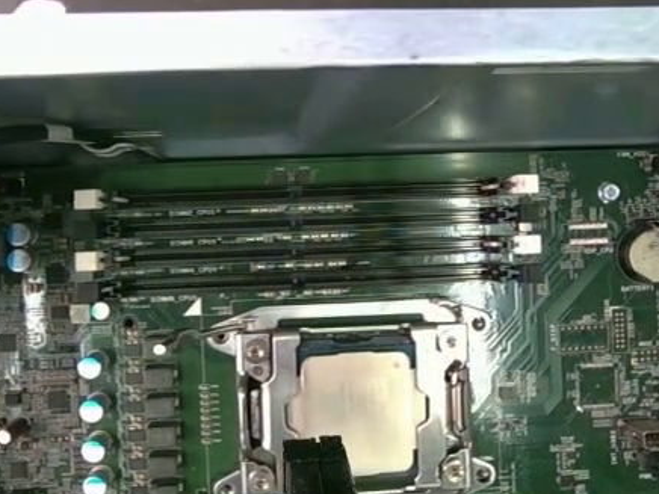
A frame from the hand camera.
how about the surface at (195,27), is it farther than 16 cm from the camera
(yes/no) No
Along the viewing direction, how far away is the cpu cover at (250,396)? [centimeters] 21.2 cm
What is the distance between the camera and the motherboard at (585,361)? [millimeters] 232 mm
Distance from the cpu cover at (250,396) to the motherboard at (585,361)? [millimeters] 125 mm
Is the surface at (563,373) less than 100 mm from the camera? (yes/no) No
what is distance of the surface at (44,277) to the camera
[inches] 8.0 in
